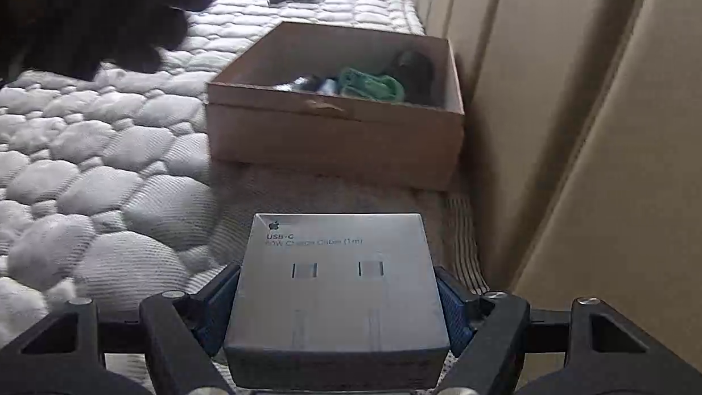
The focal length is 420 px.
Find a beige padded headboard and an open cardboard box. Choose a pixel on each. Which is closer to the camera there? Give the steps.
Beige padded headboard: at (612, 46), depth ≈ 14.2 cm
Open cardboard box: at (335, 136), depth ≈ 31.3 cm
Comparison: 14.2 < 31.3
Closer to the camera: beige padded headboard
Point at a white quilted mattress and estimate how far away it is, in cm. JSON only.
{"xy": [43, 200], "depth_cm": 28.3}
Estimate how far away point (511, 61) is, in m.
0.260
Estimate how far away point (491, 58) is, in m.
0.312
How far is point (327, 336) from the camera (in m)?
0.101
